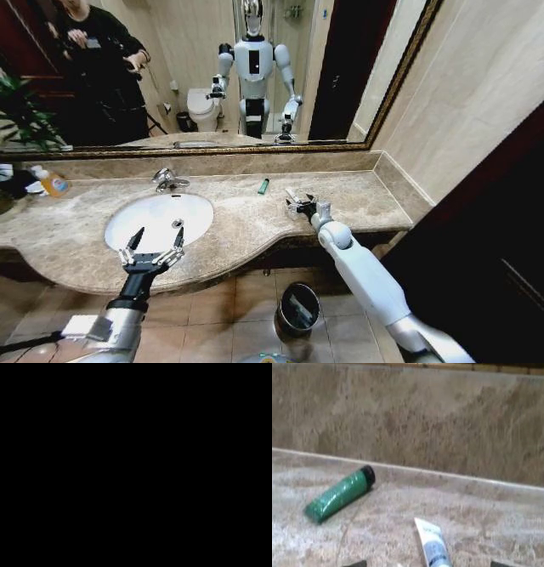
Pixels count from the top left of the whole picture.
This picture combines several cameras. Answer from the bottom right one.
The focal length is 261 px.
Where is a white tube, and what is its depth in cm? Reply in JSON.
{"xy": [432, 546], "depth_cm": 25.7}
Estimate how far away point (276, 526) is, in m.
0.313
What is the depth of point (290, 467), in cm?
43.8
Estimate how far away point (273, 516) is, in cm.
32.7
